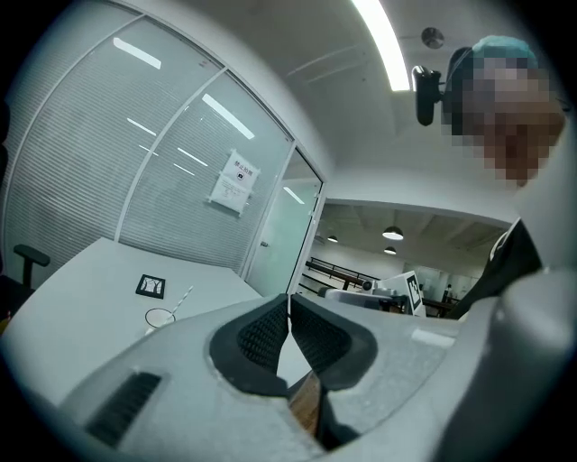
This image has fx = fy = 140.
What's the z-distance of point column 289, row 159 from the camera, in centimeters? 151.1
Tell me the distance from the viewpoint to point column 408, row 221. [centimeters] 343.6
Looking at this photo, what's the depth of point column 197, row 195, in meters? 0.907
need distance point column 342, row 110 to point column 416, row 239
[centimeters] 478.9
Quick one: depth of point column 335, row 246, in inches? 214.4
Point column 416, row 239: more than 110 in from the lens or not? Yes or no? Yes.
